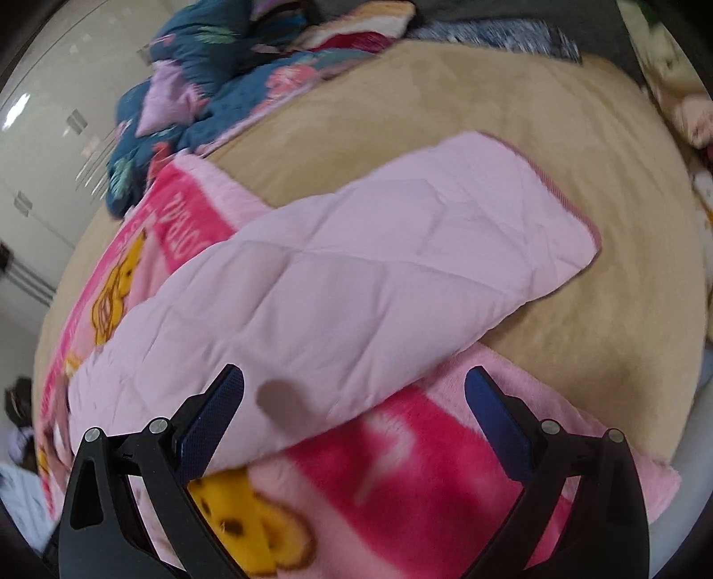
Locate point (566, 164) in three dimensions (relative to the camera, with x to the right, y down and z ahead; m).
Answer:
(0.186, -0.113, 0.166)

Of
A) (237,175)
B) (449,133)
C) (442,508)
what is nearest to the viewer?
(442,508)

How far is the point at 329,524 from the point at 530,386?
11.1cm

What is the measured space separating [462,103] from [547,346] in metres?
0.27

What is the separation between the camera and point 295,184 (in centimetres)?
23.3

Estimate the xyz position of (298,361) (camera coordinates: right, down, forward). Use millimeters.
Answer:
(-26, 32, 122)

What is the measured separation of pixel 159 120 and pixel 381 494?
2.700 ft

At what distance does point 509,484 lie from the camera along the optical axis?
0.260 feet

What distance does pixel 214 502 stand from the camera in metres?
0.11

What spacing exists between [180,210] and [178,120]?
450 millimetres

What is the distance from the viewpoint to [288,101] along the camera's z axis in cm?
39.4

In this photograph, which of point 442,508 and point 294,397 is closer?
point 442,508

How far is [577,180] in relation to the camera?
0.512 ft

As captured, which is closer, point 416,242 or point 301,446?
point 301,446

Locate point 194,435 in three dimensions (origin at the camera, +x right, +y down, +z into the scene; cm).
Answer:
(-4.8, 4.3, 6.4)

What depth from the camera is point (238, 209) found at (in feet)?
0.77

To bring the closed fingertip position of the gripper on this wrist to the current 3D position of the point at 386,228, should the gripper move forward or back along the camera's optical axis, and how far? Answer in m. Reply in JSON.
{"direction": "forward", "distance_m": 0.026}

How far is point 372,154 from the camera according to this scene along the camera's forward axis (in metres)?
0.22

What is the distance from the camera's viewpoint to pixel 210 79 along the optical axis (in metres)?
0.47

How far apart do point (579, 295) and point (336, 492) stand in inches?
6.18

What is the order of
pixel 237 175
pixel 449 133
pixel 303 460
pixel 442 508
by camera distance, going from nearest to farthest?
1. pixel 442 508
2. pixel 303 460
3. pixel 449 133
4. pixel 237 175

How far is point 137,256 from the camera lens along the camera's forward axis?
0.936 ft

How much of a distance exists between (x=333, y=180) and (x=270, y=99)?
1.210ft

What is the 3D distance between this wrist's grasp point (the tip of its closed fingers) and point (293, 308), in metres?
0.04

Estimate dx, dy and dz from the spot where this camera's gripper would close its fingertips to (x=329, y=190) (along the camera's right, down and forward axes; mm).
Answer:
(-21, -119, 81)

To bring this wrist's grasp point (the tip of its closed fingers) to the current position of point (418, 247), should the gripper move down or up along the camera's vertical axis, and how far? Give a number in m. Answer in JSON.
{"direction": "up", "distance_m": 0.061}

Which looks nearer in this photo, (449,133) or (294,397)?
(294,397)
